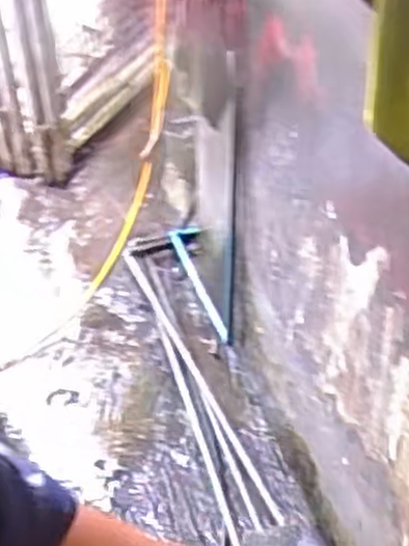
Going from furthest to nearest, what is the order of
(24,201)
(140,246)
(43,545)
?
(24,201) → (140,246) → (43,545)

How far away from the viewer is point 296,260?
1.474m

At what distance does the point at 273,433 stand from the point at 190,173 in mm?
1211

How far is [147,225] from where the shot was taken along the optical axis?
2657 millimetres

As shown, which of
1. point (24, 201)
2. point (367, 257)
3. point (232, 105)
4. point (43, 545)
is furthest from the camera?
point (24, 201)

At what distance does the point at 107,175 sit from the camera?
111.23 inches

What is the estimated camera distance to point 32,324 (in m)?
2.272

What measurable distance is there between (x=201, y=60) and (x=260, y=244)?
0.391m

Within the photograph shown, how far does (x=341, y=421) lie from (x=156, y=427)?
2.046 ft

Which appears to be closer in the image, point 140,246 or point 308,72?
point 308,72

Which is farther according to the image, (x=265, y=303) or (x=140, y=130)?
(x=140, y=130)

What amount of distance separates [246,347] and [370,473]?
2.612 ft

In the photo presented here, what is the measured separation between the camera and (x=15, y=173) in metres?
2.851

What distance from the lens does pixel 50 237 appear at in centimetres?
255.8

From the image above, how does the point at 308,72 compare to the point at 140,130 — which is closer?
the point at 308,72

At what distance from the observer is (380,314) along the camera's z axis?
1139mm

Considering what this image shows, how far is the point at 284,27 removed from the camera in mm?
1273

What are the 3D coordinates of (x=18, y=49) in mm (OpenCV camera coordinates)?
(-635, -759, 2751)

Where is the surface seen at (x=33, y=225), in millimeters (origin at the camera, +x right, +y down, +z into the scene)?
(-572, -154, 2658)

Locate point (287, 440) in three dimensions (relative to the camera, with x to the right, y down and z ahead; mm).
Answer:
(190, 386, 1760)

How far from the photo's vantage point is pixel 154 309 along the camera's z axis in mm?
2251

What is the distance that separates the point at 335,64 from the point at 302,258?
38.4cm

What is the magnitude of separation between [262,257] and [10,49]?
1.497 metres
